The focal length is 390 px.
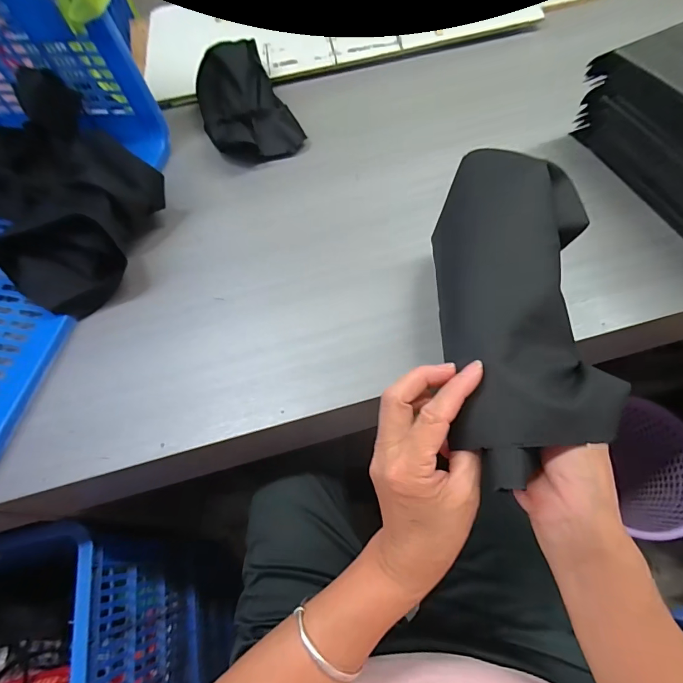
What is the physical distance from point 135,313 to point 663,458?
1.01 metres

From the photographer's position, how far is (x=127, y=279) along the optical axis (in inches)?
20.22

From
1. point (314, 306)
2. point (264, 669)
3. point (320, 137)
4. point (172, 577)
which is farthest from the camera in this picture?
point (172, 577)

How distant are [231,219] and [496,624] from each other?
572 mm

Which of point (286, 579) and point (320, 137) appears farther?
point (320, 137)

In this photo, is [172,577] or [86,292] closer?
[86,292]

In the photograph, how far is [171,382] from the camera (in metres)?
0.45

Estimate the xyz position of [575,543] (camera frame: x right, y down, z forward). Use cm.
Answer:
(15.4, 13.2, 25.8)

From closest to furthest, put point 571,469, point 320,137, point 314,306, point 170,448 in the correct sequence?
point 571,469 < point 170,448 < point 314,306 < point 320,137

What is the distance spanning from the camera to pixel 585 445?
255 millimetres

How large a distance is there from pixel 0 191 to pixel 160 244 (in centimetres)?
20.2

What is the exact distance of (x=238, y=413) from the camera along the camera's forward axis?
424 mm

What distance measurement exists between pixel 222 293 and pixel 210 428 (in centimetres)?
16.8

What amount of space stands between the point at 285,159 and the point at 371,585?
0.55 meters

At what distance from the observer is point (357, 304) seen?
47.5 cm

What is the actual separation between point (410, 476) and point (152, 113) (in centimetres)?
61.6

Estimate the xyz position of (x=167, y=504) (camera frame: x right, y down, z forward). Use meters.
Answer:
(-0.309, 0.290, 0.699)

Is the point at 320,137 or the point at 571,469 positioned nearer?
the point at 571,469

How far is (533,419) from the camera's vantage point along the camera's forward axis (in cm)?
25.7

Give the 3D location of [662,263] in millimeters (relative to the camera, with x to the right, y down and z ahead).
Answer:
(362, -88, 443)

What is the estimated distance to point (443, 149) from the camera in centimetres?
59.0

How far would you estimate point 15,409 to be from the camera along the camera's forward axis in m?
0.43

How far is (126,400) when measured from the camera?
17.26 inches
